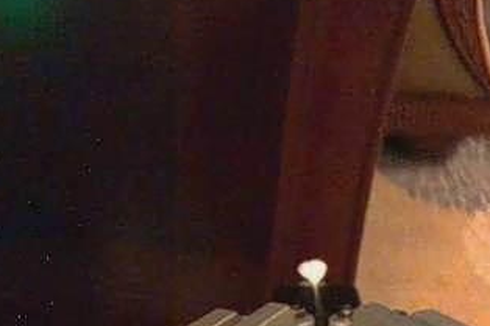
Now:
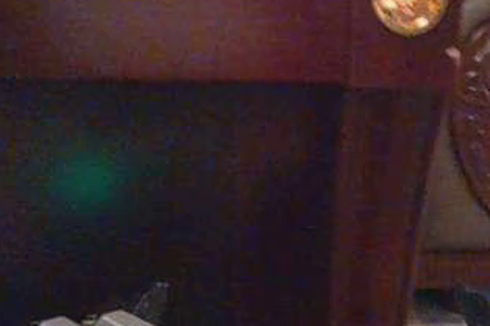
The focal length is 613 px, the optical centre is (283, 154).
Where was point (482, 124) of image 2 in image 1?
out of view
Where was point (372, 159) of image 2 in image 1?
out of view
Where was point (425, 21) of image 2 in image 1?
out of view
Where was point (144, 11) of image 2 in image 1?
out of view
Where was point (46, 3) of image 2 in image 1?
out of view
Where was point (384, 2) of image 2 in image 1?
out of view
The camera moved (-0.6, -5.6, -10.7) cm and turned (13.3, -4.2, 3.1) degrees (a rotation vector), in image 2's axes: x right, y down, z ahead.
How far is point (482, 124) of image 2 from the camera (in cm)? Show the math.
In image 1: out of view, so can't triangulate
Depth by eye ≈ 116.5 cm
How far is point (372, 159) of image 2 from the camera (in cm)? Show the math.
In image 1: out of view, so can't triangulate
Depth by eye ≈ 43.2 cm
